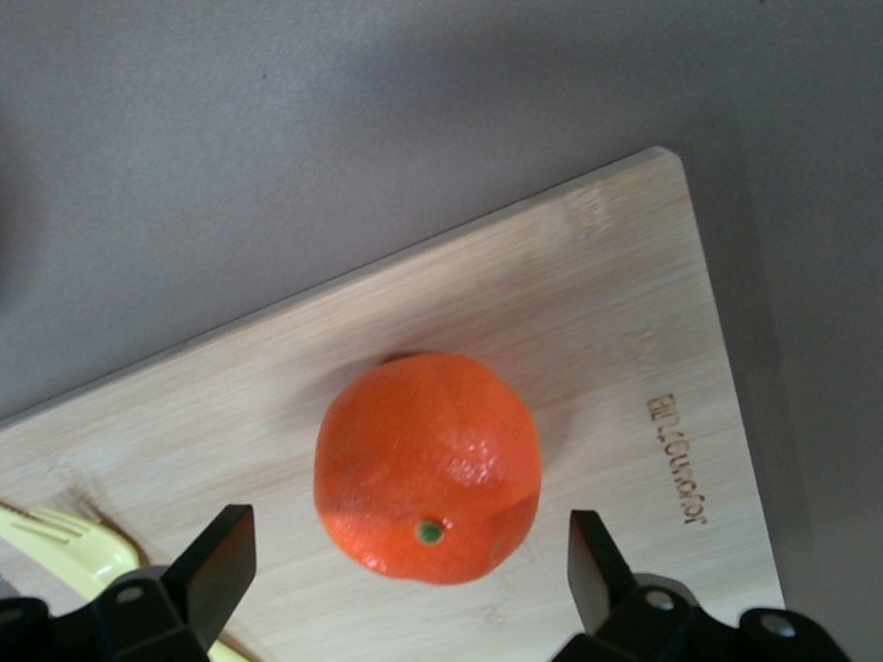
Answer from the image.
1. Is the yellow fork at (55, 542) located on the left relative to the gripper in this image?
Yep
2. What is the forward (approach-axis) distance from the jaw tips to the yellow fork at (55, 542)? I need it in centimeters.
6.3 cm
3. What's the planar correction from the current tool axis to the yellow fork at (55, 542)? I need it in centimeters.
15.9 cm left; 3.3 cm down
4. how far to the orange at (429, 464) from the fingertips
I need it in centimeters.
3.3 cm
